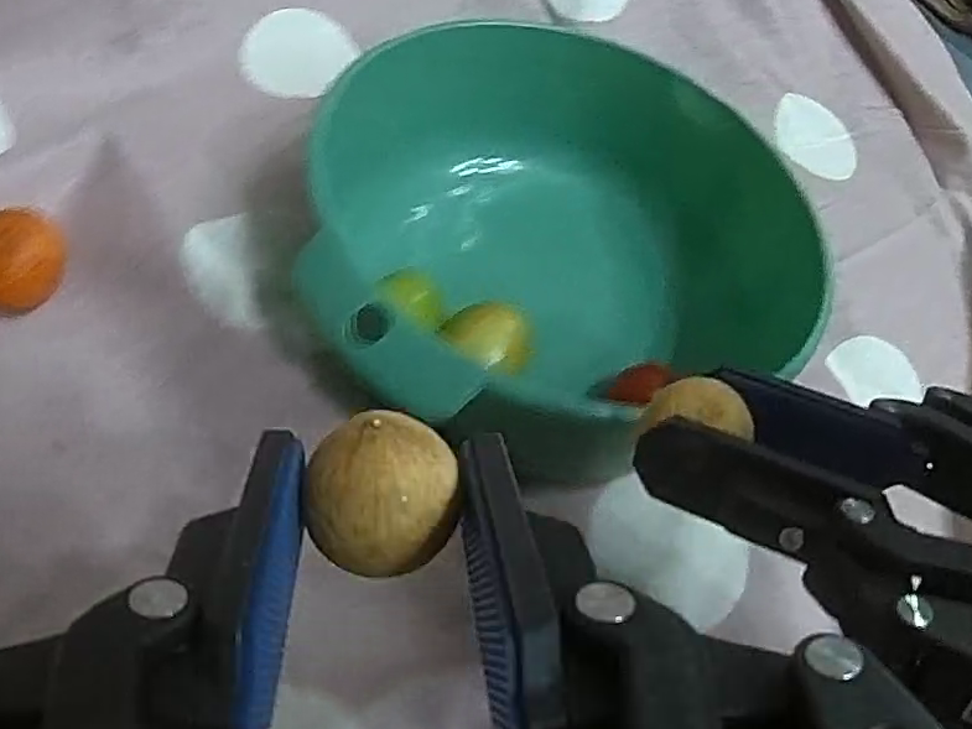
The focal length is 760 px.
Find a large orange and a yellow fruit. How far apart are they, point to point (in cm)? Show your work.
Large orange: at (20, 246), depth ≈ 26.6 cm
Yellow fruit: at (385, 470), depth ≈ 10.3 cm
Gap in the image plane ≈ 14.5 cm
Depth gap = 26.6 - 10.3 = 16.3 cm
Straight-line distance = √(gap in the image plane² + depth gap²) = √(14.5² + 16.3²) = 21.8 cm
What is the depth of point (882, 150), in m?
0.443
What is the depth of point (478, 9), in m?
0.453
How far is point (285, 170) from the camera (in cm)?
34.7
